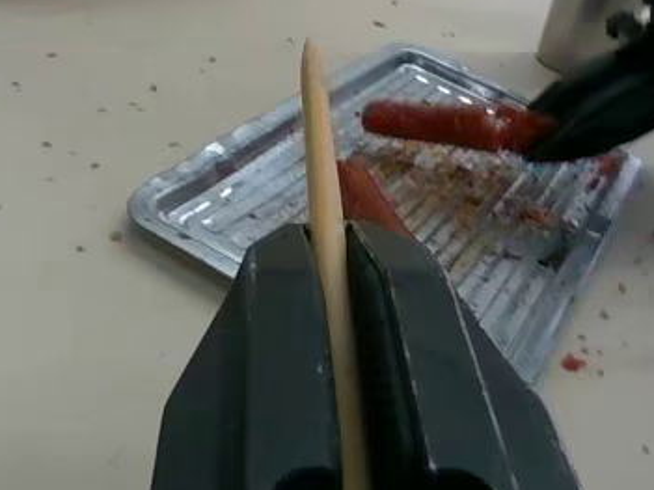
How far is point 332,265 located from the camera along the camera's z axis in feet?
0.292

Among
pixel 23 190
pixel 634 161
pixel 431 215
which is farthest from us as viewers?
pixel 634 161

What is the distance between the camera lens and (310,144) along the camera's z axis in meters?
0.120

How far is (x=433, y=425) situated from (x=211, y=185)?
0.701 feet

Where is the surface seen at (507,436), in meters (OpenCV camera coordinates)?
(0.015, 0.016, 0.064)

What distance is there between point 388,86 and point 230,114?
0.100 meters

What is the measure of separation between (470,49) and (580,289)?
0.819 ft

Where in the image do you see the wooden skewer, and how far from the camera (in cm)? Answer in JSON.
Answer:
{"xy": [323, 192], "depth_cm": 10.4}

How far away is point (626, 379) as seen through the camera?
0.236 meters

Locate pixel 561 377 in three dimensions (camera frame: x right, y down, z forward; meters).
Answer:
(0.072, 0.041, 0.232)

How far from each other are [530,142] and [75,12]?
0.242m

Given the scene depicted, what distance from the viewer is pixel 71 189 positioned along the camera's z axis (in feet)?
0.820

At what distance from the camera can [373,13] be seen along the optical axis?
0.490m

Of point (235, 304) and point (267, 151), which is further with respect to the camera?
point (267, 151)

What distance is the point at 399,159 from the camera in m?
0.319

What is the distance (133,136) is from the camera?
0.287m

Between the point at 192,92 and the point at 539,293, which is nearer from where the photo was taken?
the point at 539,293

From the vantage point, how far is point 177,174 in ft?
0.860
